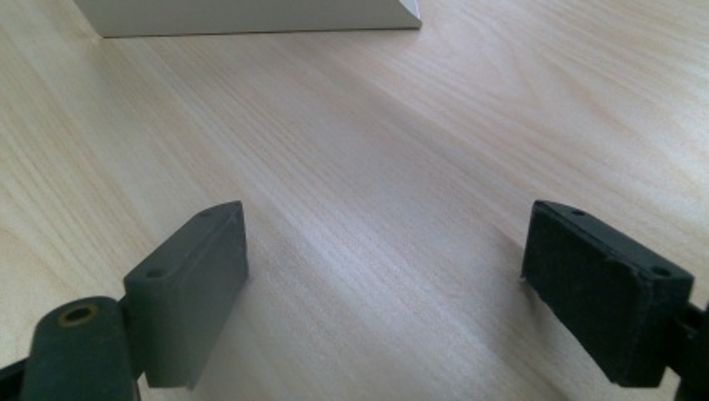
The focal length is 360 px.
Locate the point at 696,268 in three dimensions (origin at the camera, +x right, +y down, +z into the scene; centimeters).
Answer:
(9.9, 2.0, 10.4)

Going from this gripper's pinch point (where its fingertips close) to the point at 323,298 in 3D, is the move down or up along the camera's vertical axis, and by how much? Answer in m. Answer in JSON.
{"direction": "down", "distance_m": 0.020}

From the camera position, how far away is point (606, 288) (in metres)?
0.064

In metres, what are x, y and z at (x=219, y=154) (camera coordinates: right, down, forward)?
(-0.046, -0.016, 0.124)

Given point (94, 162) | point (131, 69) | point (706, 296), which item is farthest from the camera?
point (131, 69)

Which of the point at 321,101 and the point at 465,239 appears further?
the point at 321,101

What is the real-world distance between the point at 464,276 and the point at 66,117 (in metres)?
0.149

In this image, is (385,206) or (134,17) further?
(134,17)

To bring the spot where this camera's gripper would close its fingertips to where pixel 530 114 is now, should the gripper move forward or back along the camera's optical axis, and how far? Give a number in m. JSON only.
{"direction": "forward", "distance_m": 0.020}

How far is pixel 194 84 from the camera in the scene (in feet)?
0.460

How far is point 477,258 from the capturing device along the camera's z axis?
0.347 feet

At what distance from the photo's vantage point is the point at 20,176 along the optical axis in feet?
0.391

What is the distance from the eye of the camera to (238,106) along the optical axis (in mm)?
135

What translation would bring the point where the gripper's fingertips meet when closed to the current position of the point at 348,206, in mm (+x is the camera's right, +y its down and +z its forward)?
(-10, -5, 2)

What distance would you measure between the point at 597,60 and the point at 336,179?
119 millimetres

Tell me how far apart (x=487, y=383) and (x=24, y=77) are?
0.194 meters

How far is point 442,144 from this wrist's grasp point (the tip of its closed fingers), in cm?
3.6

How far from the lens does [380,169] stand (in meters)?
0.121

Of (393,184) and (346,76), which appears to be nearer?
(393,184)

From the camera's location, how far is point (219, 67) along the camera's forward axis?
5.70 inches

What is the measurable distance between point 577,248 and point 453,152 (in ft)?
0.197

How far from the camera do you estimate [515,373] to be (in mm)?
91

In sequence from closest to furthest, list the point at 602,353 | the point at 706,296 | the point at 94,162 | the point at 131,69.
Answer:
the point at 602,353 → the point at 706,296 → the point at 94,162 → the point at 131,69

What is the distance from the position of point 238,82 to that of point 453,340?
0.118 m

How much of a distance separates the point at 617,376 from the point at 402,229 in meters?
0.061

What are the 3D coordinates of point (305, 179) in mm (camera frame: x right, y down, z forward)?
(-16, -7, 119)

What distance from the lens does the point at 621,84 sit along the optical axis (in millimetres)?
139
